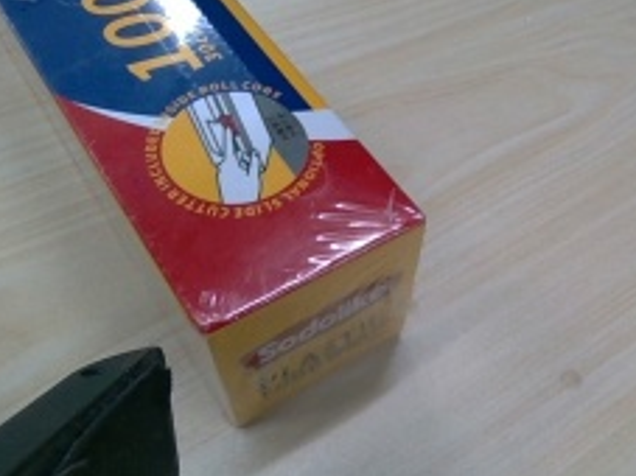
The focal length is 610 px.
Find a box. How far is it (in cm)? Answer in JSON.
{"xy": [253, 205], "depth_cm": 12.0}
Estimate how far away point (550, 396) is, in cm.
16.8
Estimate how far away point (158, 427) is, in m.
0.087
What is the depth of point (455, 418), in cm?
16.1
